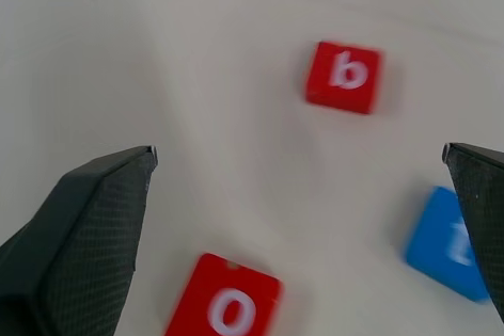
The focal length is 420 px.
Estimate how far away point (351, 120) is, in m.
0.18
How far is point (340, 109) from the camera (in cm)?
18.1
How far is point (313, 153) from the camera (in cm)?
17.6
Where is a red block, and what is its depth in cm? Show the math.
Position in the image: (219, 323)
Edge pixels: (182, 295), (266, 330)
Size in pixels = sqrt((266 - 182)^2 + (330 - 295)^2) = 91 px
True size ≈ 3.0 cm
Depth = focal length * true size / size in pixels = 420 * 3.0 / 91 = 13.8 cm
